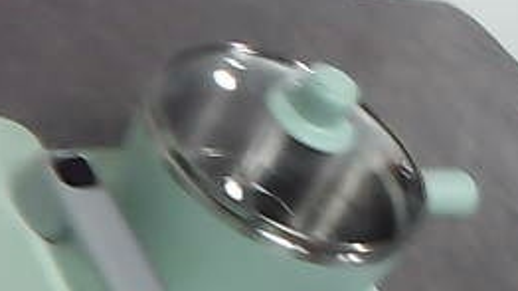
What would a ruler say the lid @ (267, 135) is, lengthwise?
The estimated length of the lid @ (267, 135) is 151 mm.
